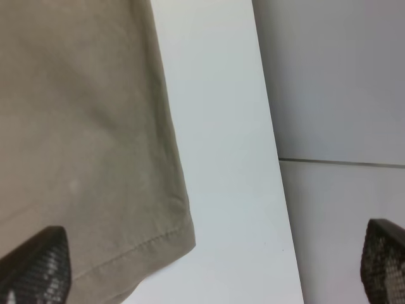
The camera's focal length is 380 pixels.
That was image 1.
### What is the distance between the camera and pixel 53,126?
roughly 21.0 centimeters

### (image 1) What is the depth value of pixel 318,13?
roughly 29.8 centimeters

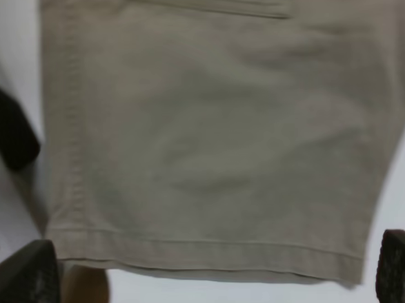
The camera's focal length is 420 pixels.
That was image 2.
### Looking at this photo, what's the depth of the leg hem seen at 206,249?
roughly 31.1 centimeters

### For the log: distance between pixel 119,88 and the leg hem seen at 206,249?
roughly 13.3 centimeters

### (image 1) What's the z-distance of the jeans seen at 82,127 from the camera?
roughly 22.0 centimeters

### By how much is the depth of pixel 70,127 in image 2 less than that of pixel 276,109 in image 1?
6.1 centimeters

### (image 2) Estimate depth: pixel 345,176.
roughly 31.6 centimeters

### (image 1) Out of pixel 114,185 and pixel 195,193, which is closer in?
pixel 114,185

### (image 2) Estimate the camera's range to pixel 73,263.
roughly 30.4 centimeters

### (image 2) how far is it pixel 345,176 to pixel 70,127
roughly 20.4 centimeters

